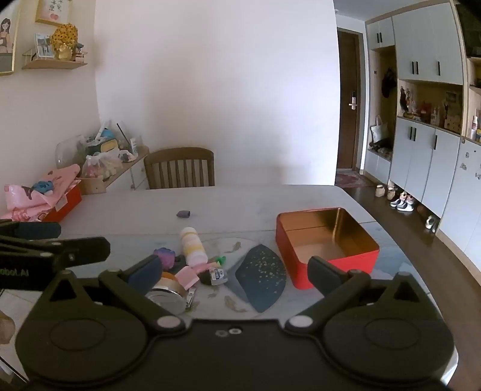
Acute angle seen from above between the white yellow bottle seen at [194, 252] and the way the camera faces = 22°
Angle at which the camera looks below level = 25°
